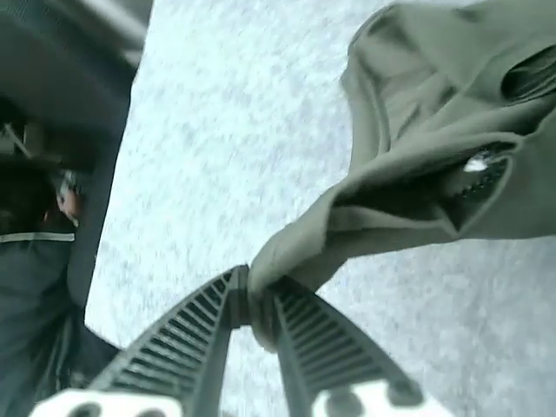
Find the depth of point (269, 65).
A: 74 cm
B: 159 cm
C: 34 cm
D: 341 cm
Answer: C: 34 cm
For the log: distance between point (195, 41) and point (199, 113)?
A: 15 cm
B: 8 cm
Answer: B: 8 cm
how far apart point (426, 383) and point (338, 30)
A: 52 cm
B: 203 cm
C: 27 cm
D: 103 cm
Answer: C: 27 cm
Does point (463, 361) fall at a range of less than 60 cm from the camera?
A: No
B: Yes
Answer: B: Yes
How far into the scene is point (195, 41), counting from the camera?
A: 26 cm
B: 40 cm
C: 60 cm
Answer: B: 40 cm
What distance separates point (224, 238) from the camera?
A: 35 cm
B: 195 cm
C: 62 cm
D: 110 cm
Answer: A: 35 cm
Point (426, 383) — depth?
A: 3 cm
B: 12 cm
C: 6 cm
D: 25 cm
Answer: D: 25 cm
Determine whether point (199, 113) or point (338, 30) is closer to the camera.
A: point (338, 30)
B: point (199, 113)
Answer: A: point (338, 30)
